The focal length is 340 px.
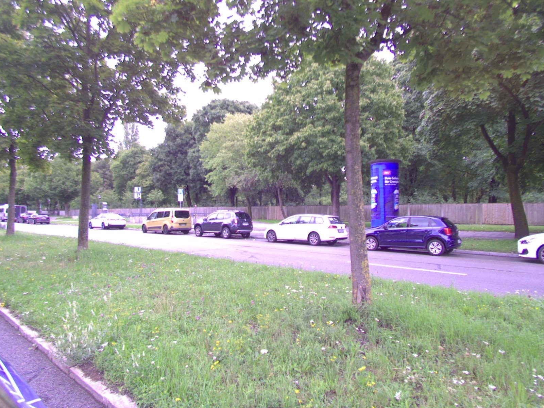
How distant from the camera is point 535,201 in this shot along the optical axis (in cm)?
2778

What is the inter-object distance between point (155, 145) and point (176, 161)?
725 centimetres

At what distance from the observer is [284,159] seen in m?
24.6

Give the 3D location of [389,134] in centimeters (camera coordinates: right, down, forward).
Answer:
(792, -459, 2281)

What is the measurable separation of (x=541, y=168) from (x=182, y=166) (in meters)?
53.2

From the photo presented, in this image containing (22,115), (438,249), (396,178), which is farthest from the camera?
(396,178)

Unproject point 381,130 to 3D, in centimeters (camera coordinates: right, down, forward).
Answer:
(691, -455, 2137)

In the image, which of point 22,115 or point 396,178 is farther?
point 396,178

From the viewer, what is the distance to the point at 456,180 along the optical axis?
48.3 metres

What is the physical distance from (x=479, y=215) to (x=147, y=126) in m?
29.6

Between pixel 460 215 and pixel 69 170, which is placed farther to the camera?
pixel 69 170

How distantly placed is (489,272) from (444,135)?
6965mm

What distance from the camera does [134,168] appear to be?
76.5 m

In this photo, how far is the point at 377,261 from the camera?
33.7 feet

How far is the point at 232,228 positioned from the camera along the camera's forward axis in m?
19.6

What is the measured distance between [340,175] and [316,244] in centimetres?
1007

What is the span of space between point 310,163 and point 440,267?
1480 cm

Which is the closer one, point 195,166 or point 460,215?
point 460,215

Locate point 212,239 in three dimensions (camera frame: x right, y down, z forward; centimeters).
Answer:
(-348, 204, 1982)

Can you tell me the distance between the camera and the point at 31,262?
8.54m

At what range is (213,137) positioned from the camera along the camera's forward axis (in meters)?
40.0

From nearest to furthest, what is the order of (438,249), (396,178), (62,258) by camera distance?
(62,258) → (438,249) → (396,178)

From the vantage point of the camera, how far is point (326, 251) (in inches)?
529
